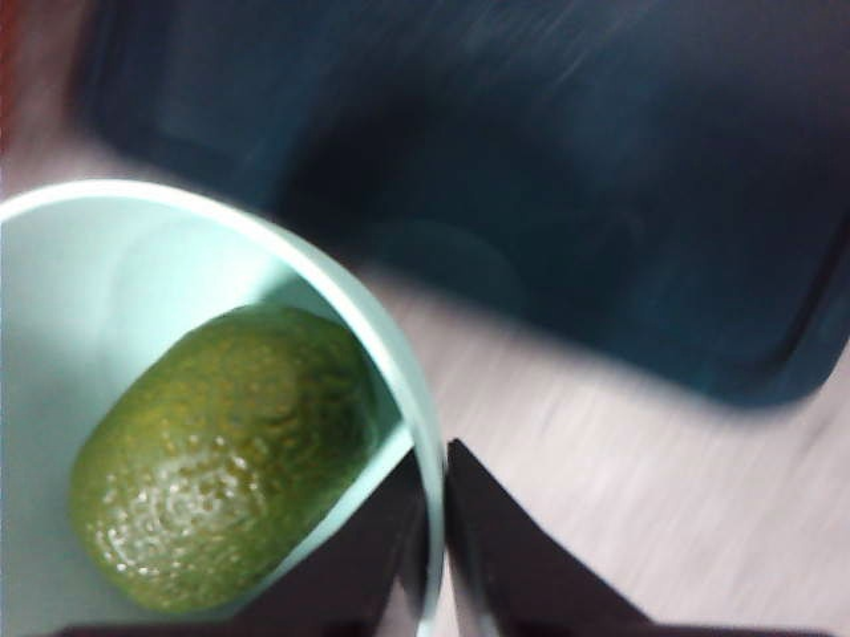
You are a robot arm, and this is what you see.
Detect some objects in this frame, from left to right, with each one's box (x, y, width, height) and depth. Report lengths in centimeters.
green avocado: [69, 304, 307, 309]; 11.1 cm
dark blue tray: [80, 0, 770, 406]; 17.9 cm

